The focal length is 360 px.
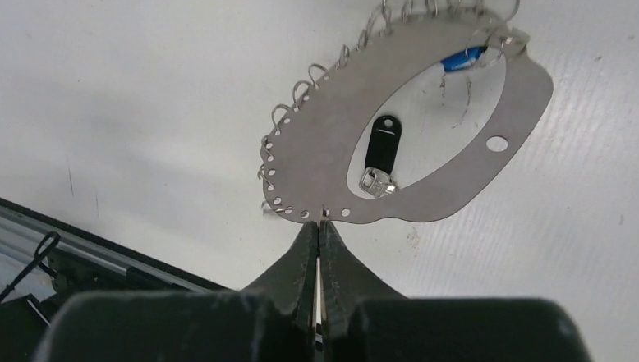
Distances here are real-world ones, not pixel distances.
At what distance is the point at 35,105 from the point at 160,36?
20.7 cm

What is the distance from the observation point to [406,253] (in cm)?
28.3

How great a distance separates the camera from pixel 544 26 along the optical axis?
0.685 feet

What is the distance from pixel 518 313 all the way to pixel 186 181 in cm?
34.9

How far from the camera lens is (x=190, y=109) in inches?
12.65

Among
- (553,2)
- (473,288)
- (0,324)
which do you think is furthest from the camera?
(0,324)

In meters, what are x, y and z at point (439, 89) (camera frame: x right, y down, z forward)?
(0.081, -0.062, 0.240)

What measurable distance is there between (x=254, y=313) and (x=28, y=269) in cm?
58.7

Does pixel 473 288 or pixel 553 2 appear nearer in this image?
pixel 553 2

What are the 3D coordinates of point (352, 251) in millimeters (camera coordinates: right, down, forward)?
(28, 60, 301)

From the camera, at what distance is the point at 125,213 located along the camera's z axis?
0.395 meters

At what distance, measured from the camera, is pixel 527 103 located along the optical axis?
0.220 metres

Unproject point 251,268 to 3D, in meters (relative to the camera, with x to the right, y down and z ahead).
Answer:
(-0.067, 0.087, 0.349)

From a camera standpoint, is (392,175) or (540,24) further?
(392,175)

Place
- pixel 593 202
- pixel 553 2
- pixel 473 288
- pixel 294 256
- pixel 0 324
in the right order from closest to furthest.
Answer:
pixel 294 256 → pixel 553 2 → pixel 593 202 → pixel 473 288 → pixel 0 324

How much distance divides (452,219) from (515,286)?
2.64 inches

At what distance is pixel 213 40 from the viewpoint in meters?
0.293

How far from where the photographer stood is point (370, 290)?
77mm

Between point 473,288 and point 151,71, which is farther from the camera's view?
point 151,71

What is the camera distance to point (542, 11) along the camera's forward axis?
0.207 metres

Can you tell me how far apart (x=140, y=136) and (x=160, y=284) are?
0.176 meters

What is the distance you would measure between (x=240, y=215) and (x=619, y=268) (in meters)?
0.294

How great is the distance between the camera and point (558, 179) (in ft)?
0.750
